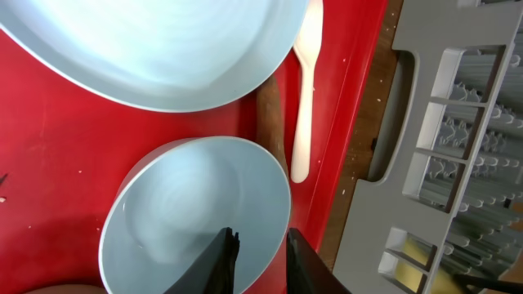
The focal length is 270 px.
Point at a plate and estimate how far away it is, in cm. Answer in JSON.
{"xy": [155, 41], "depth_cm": 15.6}
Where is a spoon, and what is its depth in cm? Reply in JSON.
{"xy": [304, 90], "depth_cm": 22.2}
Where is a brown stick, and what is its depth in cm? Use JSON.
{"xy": [272, 122], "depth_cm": 20.1}
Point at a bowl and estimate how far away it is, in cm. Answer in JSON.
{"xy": [188, 203], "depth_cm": 19.5}
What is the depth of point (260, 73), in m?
0.18
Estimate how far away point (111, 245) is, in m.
0.14
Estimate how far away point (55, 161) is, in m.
0.14
